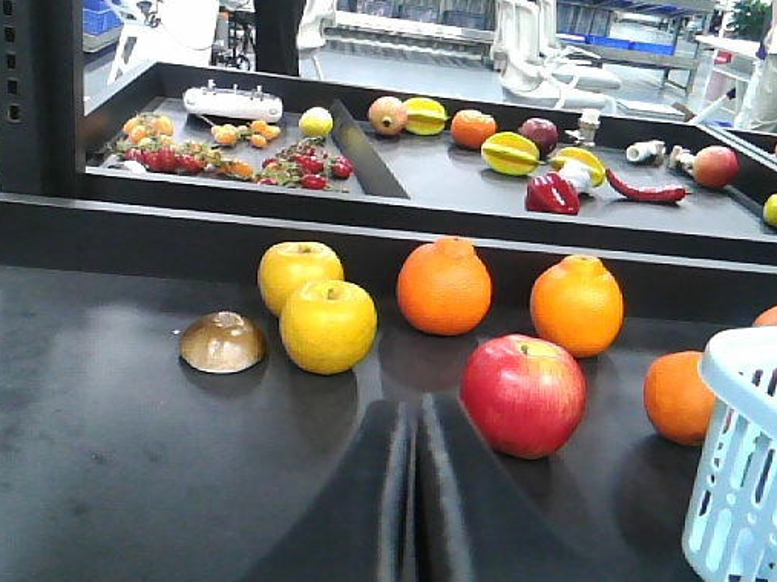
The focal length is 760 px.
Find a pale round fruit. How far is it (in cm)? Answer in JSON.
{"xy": [328, 320], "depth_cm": 67.7}
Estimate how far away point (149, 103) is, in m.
1.503
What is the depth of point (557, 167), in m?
1.393
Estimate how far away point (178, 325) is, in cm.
75.0
